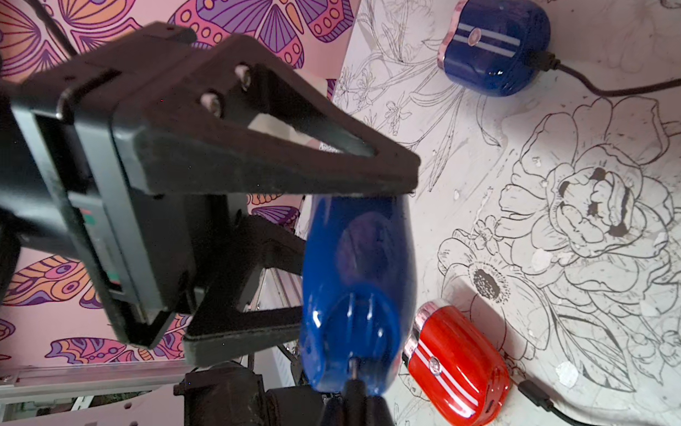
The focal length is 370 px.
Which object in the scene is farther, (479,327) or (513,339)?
(479,327)

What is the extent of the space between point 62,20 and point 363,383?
21.08 inches

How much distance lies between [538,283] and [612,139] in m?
0.08

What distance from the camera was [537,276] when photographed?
8.44 inches

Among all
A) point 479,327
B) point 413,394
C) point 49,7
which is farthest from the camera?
point 49,7

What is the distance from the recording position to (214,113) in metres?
0.10

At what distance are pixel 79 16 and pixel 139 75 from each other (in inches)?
18.15

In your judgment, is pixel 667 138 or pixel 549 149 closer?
pixel 667 138

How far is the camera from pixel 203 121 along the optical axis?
0.307 feet

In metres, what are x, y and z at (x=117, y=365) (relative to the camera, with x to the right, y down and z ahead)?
(-0.383, 0.245, 0.657)

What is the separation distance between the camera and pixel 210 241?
0.16 meters

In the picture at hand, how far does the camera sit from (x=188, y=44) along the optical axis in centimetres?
12.8

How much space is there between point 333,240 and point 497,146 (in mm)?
189

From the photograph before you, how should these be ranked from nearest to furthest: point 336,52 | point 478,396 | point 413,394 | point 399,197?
1. point 399,197
2. point 478,396
3. point 413,394
4. point 336,52

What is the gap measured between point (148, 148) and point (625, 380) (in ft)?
0.71

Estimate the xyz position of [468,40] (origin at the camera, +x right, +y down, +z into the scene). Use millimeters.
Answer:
(84, -105, 239)

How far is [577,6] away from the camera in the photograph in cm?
20.9

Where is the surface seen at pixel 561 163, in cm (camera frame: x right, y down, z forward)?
(12.7, -2.6, 20.8)

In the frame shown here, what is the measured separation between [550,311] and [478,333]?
0.04 m

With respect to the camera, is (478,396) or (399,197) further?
(478,396)

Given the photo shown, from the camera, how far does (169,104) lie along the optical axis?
3.61 inches

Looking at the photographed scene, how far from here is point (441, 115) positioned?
0.30m

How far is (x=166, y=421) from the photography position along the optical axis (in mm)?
317
